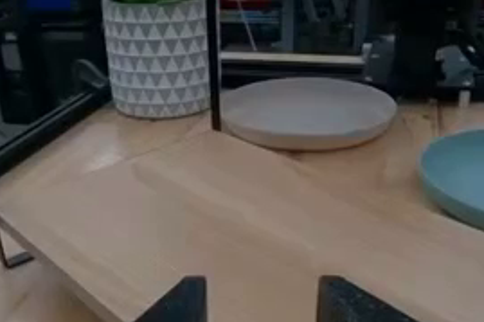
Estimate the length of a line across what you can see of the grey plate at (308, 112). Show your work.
Physical size ≈ 18.7 cm
Edge pixels: (222, 114), (396, 114)
Apparent size = 396 − 222 = 174 px
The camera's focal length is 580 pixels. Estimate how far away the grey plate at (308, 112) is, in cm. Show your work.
Depth = focal length × physical size / apparent size = 580 × 18.7 / 174 = 62.3 cm
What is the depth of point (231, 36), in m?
3.47
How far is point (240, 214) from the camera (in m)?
0.36
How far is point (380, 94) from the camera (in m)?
0.66
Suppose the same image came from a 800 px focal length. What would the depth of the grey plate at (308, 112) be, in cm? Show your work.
Depth = focal length × physical size / apparent size = 800 × 18.7 / 174 = 86.0 cm
